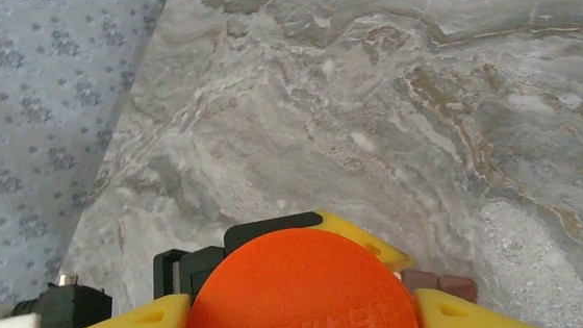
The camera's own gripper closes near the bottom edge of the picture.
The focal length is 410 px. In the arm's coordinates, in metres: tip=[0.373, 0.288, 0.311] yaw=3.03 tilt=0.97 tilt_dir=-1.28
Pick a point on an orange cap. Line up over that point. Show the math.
Orange cap: pixel (301, 324)
Going straight down, the gripper lands at: (299, 316)
Offset right in the picture ≈ 0.006 m
Offset up in the picture ≈ -0.002 m
Picture right, in the arm's axes = (cos(yaw), sin(yaw)) = (cos(3.03), sin(3.03)) = (-0.994, 0.111)
Picture up, in the arm's axes = (-sin(yaw), cos(yaw)) = (-0.111, -0.994)
Move = offset right * picture right + offset up * picture up = 0.006 * (-0.994, 0.111) + (-0.002) * (-0.111, -0.994) = (-0.006, 0.003) m
Target = tip + move = (0.373, 0.288) + (-0.006, 0.003) = (0.367, 0.291) m
Distance to move = sqrt((-0.006)^2 + 0.003^2) = 0.007 m
Lined up before the move (within 0.02 m)? 0.007 < 0.02, so yes
